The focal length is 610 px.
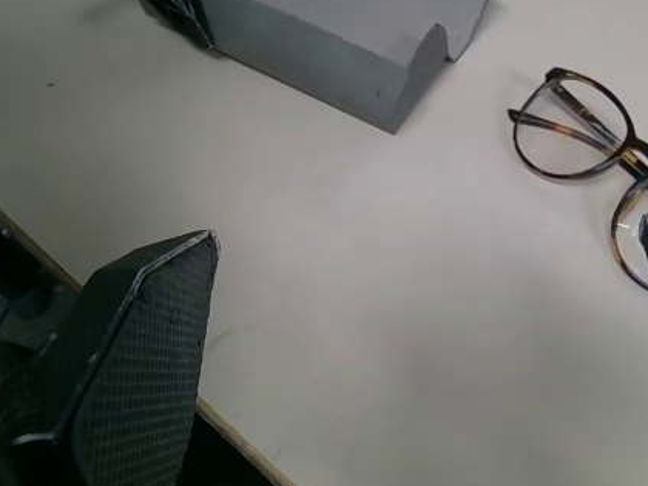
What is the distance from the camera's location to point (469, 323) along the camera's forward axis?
0.22 m

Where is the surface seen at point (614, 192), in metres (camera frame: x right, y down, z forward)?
(0.129, -0.022, 0.260)

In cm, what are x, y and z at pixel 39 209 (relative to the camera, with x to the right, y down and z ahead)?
(-11.7, -1.4, 26.2)

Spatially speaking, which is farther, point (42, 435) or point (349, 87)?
point (349, 87)

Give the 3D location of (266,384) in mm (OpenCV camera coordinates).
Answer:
(-19, 49, 215)

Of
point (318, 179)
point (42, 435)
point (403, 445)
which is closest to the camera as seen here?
point (42, 435)

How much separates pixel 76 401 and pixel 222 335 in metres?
0.17

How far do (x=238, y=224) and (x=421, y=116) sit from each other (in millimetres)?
104

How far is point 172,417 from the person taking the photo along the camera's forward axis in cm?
8.2

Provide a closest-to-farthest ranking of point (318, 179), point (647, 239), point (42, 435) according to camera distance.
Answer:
point (42, 435) < point (647, 239) < point (318, 179)

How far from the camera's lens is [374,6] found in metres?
0.34

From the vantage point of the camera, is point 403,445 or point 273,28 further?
point 273,28

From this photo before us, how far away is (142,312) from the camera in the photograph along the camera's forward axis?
7.5cm

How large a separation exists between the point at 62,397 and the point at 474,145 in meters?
0.24

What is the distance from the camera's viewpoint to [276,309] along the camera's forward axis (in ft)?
0.76

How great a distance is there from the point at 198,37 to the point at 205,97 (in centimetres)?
3.9

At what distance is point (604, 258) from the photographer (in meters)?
0.24

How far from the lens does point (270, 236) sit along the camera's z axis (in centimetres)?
25.0

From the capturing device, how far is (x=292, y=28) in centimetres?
27.3

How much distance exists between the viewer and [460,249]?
0.802 feet

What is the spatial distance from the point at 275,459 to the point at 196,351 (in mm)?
122

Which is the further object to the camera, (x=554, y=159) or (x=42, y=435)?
(x=554, y=159)

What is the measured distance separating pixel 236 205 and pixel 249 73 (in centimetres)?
8.5
